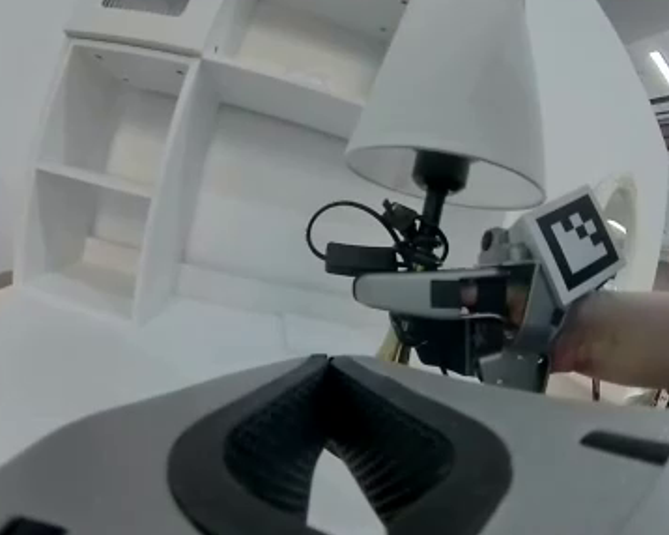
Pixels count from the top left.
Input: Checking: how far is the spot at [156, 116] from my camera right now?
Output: About 22.9 inches.
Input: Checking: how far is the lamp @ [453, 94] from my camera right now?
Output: About 5.8 inches.
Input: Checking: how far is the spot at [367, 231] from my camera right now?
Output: About 30.4 inches.
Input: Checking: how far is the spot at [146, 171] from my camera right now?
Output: About 24.1 inches.
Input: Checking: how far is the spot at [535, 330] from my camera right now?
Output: About 6.3 inches.
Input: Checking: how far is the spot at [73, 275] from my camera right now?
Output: About 20.1 inches.
